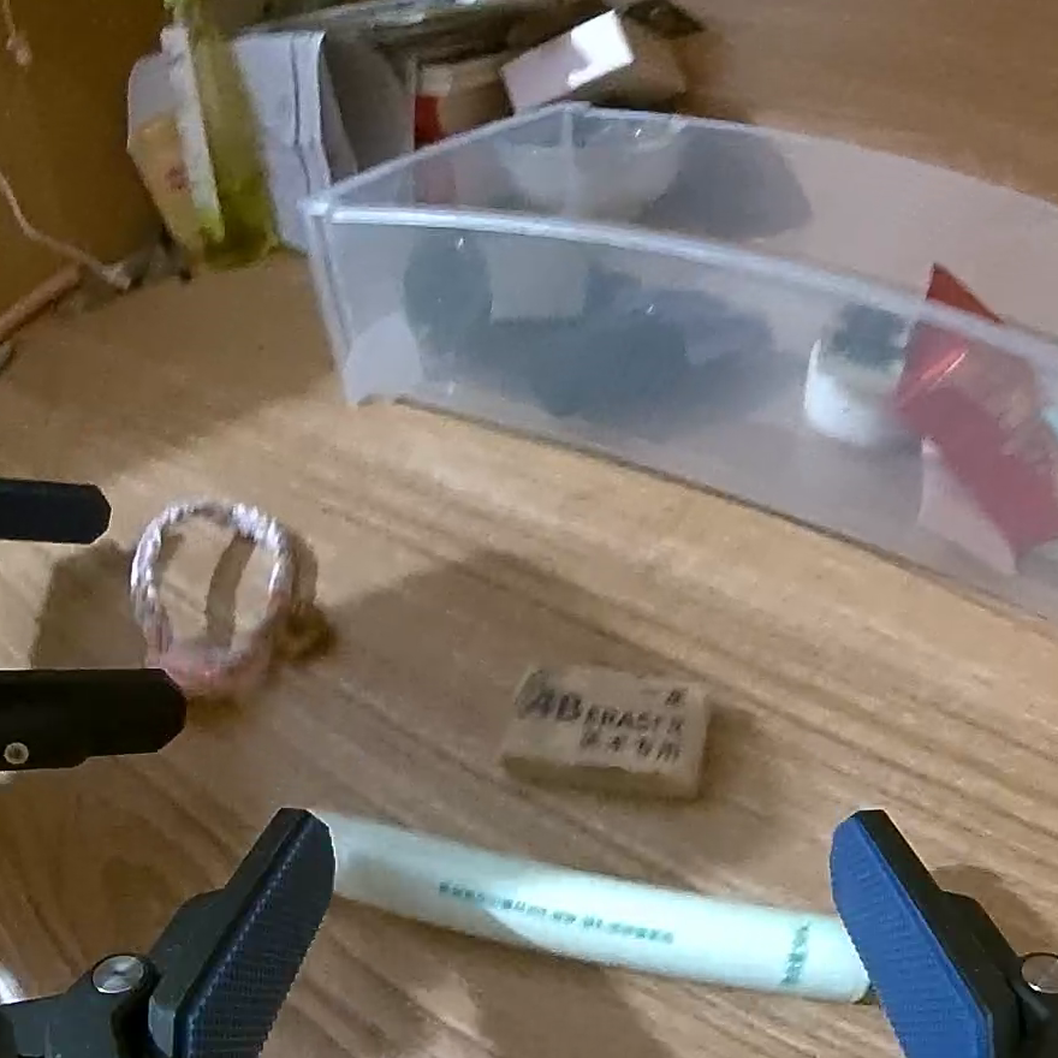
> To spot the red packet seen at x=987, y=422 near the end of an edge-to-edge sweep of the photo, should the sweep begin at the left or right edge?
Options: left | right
left
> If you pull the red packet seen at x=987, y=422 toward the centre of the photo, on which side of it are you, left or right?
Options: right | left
left
